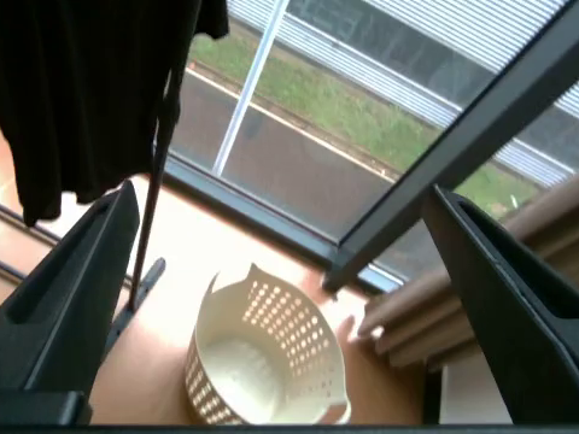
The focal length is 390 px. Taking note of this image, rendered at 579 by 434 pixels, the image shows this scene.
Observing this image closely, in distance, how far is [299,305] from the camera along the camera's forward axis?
0.74 metres

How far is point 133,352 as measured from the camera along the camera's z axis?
2.379 feet

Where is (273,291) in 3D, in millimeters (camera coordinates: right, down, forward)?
(-35, 141, 736)

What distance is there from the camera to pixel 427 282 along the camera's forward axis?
2.512 ft

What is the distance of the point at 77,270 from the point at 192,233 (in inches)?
33.40

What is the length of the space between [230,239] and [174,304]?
0.21 m

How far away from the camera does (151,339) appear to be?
0.75 metres

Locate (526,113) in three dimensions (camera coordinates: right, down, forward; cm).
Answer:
(34.8, -15.3, 61.0)

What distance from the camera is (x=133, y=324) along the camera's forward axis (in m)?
0.75

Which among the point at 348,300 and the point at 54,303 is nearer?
the point at 54,303

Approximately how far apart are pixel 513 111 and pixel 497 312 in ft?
2.00

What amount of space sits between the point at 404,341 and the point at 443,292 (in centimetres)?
16.1

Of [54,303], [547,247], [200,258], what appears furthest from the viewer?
[200,258]

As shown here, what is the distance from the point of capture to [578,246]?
0.62 metres

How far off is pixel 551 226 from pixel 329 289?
0.47 metres

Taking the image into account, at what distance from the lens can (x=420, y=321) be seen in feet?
2.60

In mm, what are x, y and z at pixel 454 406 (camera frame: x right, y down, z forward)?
(325, 381, 807)

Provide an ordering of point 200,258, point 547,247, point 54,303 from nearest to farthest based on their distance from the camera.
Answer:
point 54,303, point 547,247, point 200,258

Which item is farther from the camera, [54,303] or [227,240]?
[227,240]

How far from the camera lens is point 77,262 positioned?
0.276 feet

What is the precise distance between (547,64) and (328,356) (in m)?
0.56

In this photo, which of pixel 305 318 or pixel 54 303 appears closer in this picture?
pixel 54 303

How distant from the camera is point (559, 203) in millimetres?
606
